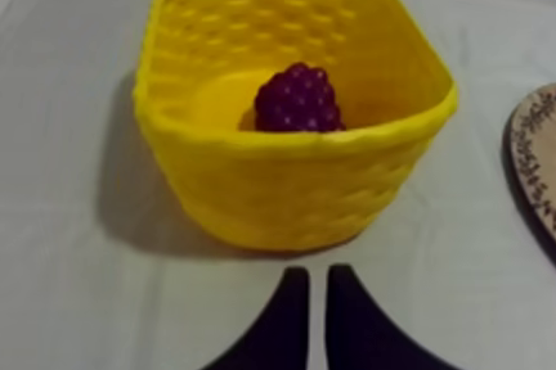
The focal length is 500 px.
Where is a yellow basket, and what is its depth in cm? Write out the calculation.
Location: (282, 190)
Opposite edges: (135, 105), (456, 105)
Span in pixels = 456 - 135 = 321 px
True span: about 17.9 cm
Distance from the camera = focal length * true span / span in pixels = 500 * 17.9 / 321 = 27.9 cm
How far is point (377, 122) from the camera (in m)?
0.397
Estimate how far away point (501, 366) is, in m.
0.284
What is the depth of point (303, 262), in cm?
32.9
